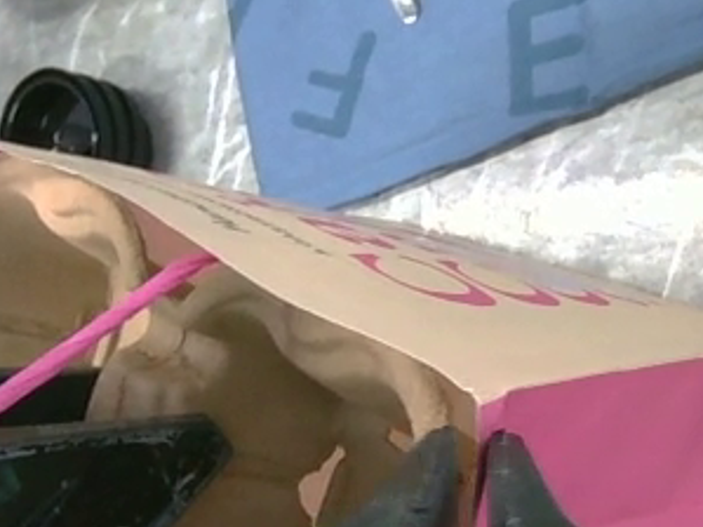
What's the distance to pixel column 697, row 191 from the camera position? Roughly is fine.
Answer:
38 centimeters
What's the distance to pixel column 332, row 161 from the camera position? Roughly is fine.
Answer:
49 centimeters
What's the distance to pixel column 106, row 135 from the camera position? Roughly is fine.
Answer:
55 centimeters
What's the distance to pixel column 290, row 464 from the camera position? Roughly is fine.
Answer:
23 centimeters
What's the distance to pixel column 78, row 509 from the camera position? Roughly is fine.
Answer:
20 centimeters
What's the distance to pixel column 588, row 144 from the camera position? Roughly is fine.
Answer:
41 centimeters
